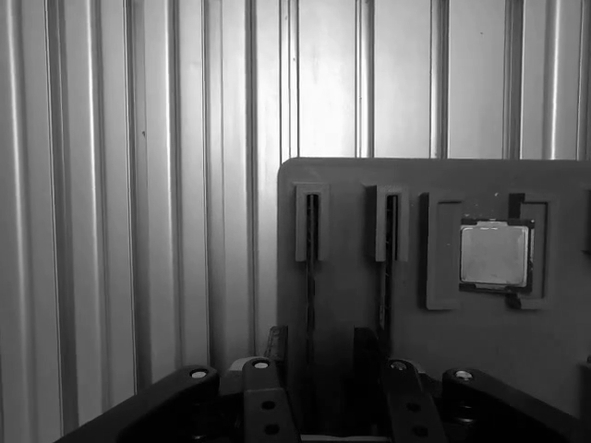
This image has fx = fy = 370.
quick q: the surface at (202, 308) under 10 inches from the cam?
Yes
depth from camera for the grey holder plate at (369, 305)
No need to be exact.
7 inches
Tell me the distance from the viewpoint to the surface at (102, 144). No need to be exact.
7 inches
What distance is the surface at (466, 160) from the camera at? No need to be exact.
7 inches
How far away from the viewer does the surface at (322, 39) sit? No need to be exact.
7 inches
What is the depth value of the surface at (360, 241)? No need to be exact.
7 inches
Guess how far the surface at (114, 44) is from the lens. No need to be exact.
7 inches
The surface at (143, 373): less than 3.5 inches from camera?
No
